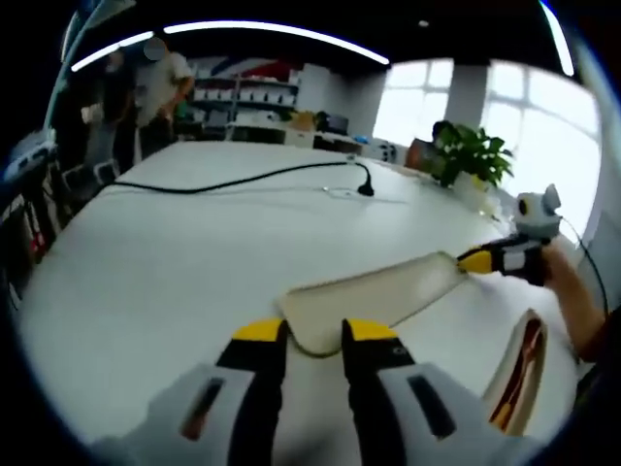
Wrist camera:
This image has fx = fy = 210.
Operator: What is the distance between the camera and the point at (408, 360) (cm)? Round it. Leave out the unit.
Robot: 7
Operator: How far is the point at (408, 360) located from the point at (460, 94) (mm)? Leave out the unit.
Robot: 3366
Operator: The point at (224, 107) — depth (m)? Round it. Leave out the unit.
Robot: 3.64
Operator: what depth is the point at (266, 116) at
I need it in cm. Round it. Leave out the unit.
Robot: 249
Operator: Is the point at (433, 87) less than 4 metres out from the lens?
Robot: Yes
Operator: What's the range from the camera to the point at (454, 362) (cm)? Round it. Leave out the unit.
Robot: 11
